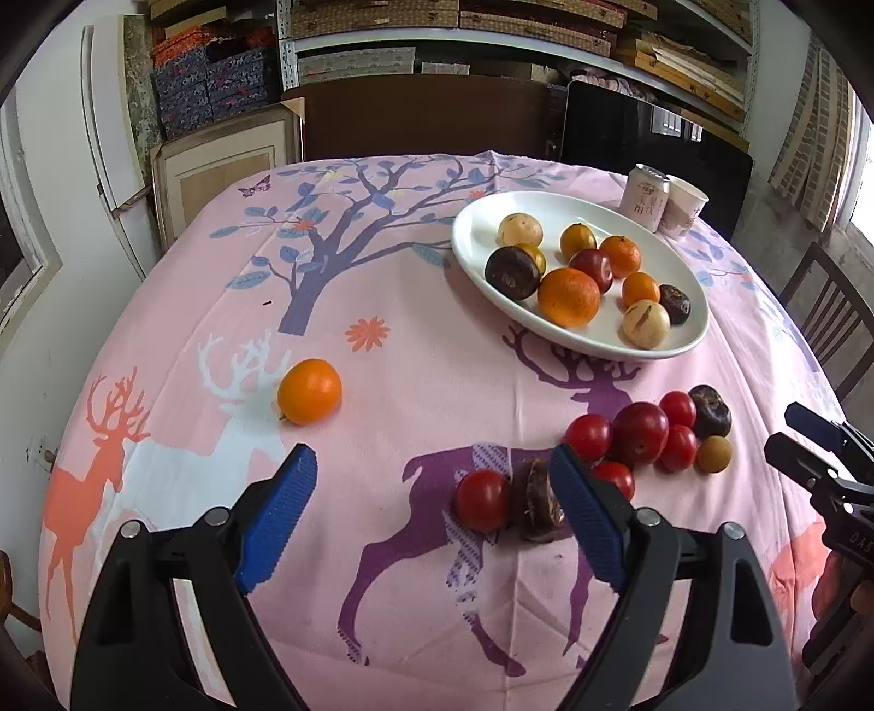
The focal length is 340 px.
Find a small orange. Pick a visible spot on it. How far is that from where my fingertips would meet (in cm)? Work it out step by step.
Where the fingertips would meet: pixel (431, 448), depth ≈ 13.1 cm
Small orange: pixel (311, 388), depth ≈ 18.1 cm
Ahead = object depth − fingertip depth = 18.1 − 13.1 = 5.0 cm
Right of the fingertips ≈ -6.8 cm
Down from the fingertips ≈ -1.9 cm
Straight-line distance = √(ahead² + right² + down²) = √(5.0² + (-6.8)² + (-1.9)²) = 8.7 cm
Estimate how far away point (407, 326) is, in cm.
24.8
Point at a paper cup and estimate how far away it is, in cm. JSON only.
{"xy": [687, 200], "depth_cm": 32.8}
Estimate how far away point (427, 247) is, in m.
0.32
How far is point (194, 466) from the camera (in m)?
0.16
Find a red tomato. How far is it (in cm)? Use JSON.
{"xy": [480, 502], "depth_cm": 14.7}
